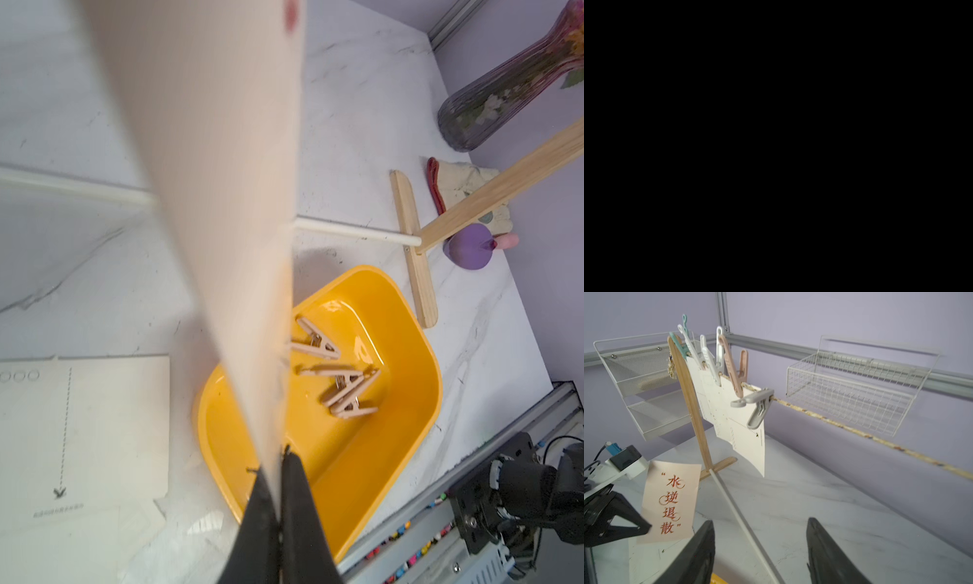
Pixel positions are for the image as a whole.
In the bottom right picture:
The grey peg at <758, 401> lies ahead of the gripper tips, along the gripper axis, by 99mm.
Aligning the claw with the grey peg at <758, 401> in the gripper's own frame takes 1mm left and 42mm up.
